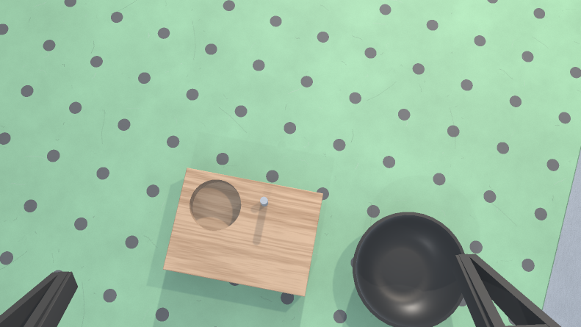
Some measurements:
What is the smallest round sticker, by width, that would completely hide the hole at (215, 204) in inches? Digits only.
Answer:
1.9
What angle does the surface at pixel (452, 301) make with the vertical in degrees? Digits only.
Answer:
18
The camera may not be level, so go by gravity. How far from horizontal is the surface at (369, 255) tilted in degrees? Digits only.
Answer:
36
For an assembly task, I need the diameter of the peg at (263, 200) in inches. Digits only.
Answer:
0.3
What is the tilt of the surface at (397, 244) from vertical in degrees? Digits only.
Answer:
89
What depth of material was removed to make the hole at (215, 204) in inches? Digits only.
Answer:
0.6
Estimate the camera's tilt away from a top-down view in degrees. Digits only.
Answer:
12
